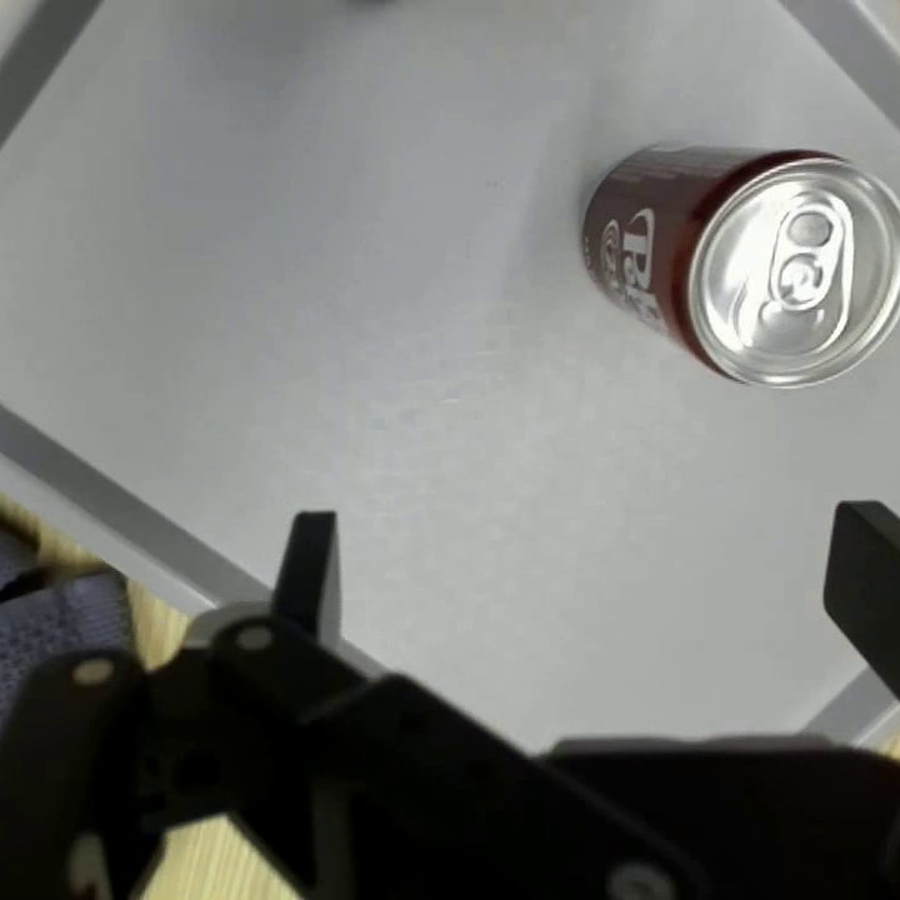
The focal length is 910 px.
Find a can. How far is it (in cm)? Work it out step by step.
Location: (746, 241)
Edges: (745, 382), (750, 150)
Apparent size = √((750 − 745)² + (382 − 150)²) = 232 px
Actual size ≈ 5.5 cm
Depth = focal length × actual size ÷ apparent size = 910 × 5.5 ÷ 232 = 21.6 cm
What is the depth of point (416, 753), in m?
0.085
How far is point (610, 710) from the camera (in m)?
0.374
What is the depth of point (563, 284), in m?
0.316
